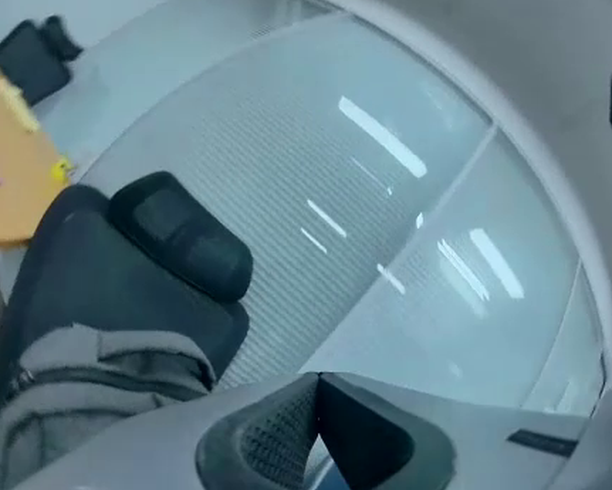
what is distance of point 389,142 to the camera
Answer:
In this image, the depth of point 389,142 is roughly 0.785 metres.
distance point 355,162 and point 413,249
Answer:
The 3D distance between point 355,162 and point 413,249 comes to 0.374 metres.
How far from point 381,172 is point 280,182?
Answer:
As the crow flies, point 280,182 to point 381,172 is 0.369 metres.
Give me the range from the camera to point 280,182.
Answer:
The depth of point 280,182 is 0.709 metres.
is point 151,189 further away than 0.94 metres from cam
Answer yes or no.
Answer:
no
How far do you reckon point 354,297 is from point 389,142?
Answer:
Point 354,297 and point 389,142 sit about 0.617 metres from each other.
